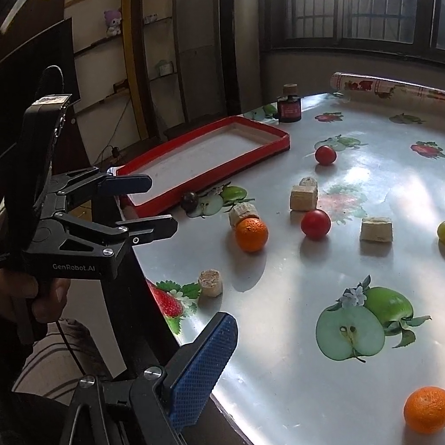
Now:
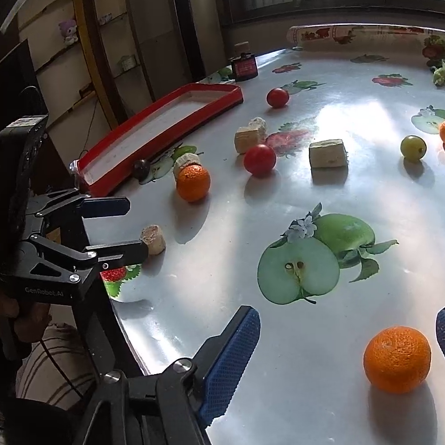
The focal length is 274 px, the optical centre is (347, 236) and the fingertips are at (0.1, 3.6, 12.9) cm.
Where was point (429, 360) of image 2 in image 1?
out of view
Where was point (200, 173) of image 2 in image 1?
[260, 228]
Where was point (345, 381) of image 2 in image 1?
[386, 426]
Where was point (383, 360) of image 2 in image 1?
[421, 410]
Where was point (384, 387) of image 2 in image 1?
[419, 429]
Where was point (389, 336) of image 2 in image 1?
[426, 393]
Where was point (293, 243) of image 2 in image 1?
[346, 310]
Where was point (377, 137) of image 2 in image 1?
[416, 215]
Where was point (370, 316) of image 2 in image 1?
[407, 377]
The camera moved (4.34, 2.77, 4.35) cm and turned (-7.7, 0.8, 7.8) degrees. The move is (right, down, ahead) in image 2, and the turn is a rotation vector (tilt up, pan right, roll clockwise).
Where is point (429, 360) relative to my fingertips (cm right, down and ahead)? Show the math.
Match in image 1: out of view, so can't triangulate
Depth ≈ 12.0 cm
Right of the camera ≈ 4.0 cm
Down from the camera ≈ 6.0 cm
From the fingertips = (right, down, depth) - fingertips = (4.0, 6.0, 12.0) - (0.1, 3.6, 12.9) = (3.9, 2.4, -0.9) cm
Would closing now pinch that exact spot? no
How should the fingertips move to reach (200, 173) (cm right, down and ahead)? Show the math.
Match in image 1: (260, 228)
Lens distortion: too large to triangulate
Depth ≈ 22.8 cm
Right of the camera ≈ -14.0 cm
Down from the camera ≈ -5.9 cm
From the fingertips = (right, down, depth) - fingertips = (-14.0, -5.9, 22.8) - (0.1, 3.6, 12.9) = (-14.1, -9.5, 9.9) cm
Would closing now pinch that exact spot? no
